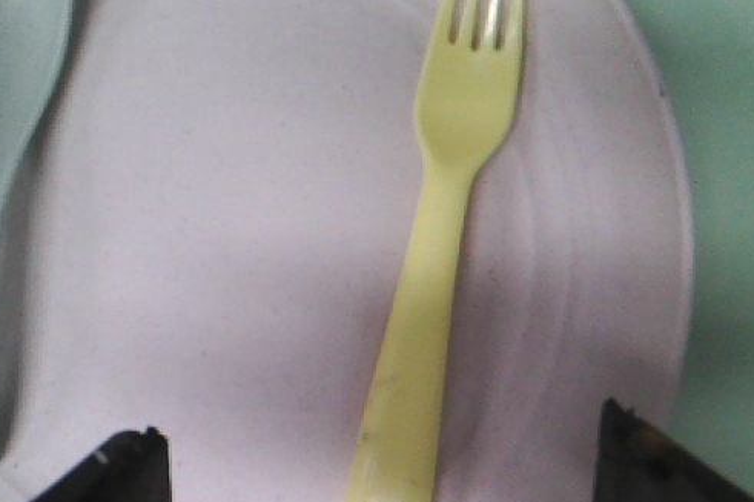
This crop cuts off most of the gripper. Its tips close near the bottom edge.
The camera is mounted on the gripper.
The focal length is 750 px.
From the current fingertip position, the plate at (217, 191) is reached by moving 1.7 in to the left, 0.8 in up and 3.8 in forward.
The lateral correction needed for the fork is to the right.
